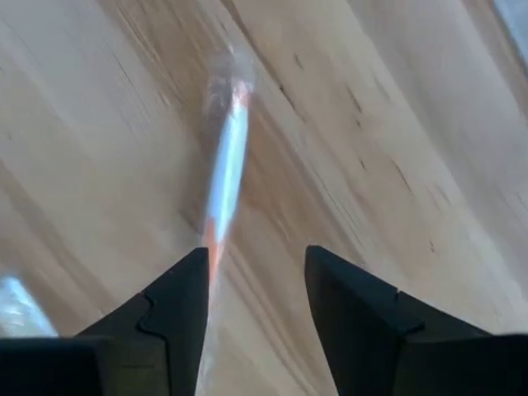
Before approaching the orange toothbrush at (228, 143), the arm must first move 11 mm to the left and 21 mm up.
The z-distance from the camera to the orange toothbrush at (228, 143) is 165 mm.
